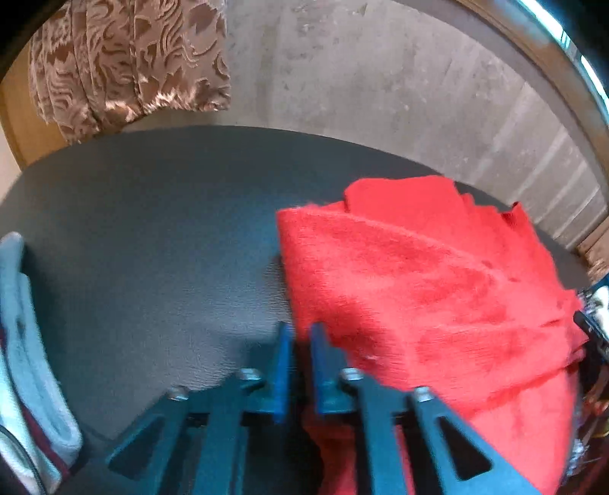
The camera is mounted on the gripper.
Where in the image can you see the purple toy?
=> I can't tell, because I don't see any purple toy.
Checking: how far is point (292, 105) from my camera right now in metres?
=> 0.387 metres
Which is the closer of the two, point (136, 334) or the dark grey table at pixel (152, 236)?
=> point (136, 334)
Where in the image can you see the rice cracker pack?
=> I'd need a view that shows the rice cracker pack, and this one doesn't.
